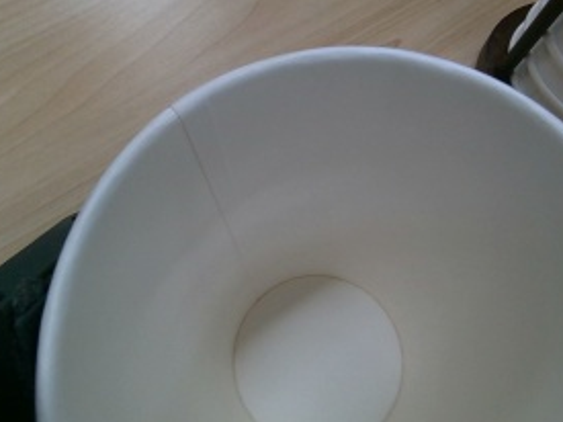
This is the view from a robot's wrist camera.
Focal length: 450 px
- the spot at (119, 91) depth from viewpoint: 20.3 centimeters
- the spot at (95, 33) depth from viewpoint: 21.6 centimeters
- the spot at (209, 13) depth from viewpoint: 22.4 centimeters
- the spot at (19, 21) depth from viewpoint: 21.6 centimeters
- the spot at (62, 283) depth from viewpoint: 6.4 centimeters
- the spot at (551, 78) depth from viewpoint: 17.2 centimeters
